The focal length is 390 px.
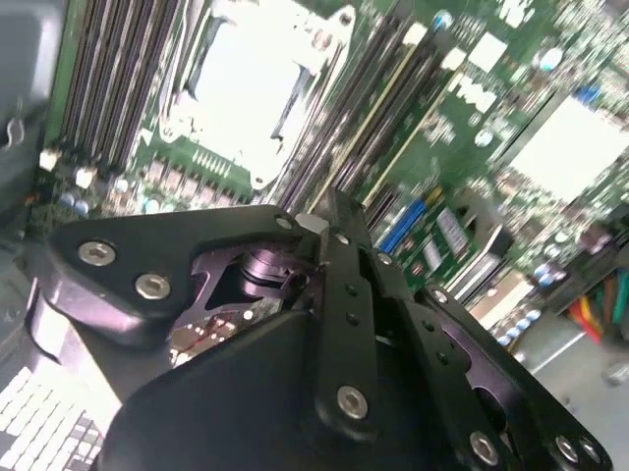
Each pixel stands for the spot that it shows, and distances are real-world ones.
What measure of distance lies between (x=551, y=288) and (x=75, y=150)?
0.294 metres

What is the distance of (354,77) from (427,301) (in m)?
0.122

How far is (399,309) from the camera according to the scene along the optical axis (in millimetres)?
103

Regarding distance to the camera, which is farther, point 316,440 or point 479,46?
point 479,46

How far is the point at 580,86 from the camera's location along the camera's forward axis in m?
0.189

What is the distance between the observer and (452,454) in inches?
2.51

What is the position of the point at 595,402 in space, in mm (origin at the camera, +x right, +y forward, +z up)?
(152, 208, -92)

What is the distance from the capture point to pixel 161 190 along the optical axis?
23.2cm

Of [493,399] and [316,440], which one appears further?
[493,399]

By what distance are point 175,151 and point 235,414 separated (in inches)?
7.30

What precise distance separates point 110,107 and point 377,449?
21.0cm

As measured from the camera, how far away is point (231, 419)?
0.060 meters

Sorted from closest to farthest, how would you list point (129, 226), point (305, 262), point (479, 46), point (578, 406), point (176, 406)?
point (176, 406), point (129, 226), point (305, 262), point (479, 46), point (578, 406)

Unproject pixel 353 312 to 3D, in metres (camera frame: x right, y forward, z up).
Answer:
(0.009, 0.089, -0.018)

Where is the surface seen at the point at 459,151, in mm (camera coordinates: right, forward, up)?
(79, 209, 44)

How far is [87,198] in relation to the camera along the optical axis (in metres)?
0.235

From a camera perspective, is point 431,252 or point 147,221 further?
point 431,252

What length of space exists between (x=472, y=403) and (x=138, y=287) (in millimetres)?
69

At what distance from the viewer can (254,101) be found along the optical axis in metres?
0.196

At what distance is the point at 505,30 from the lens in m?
0.179

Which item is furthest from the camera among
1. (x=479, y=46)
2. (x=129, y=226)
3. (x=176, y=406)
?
(x=479, y=46)

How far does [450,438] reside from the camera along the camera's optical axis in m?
0.067
